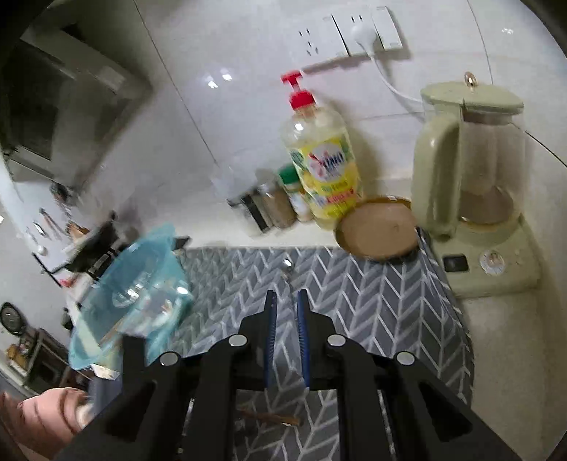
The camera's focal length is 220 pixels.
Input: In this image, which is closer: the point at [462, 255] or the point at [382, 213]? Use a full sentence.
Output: Of the point at [462, 255] and the point at [382, 213], the lower depth value goes to the point at [462, 255].
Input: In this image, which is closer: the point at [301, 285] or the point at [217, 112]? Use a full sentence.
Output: Of the point at [301, 285] and the point at [217, 112], the lower depth value goes to the point at [301, 285].
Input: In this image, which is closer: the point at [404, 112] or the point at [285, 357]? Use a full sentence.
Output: Of the point at [404, 112] and the point at [285, 357], the lower depth value goes to the point at [285, 357].
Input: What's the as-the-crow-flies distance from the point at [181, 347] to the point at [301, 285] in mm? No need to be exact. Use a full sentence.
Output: Measured point to point, the point at [181, 347] and the point at [301, 285] are 222 mm apart.
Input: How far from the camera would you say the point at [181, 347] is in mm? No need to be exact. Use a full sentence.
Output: The point at [181, 347] is at a depth of 302 mm.
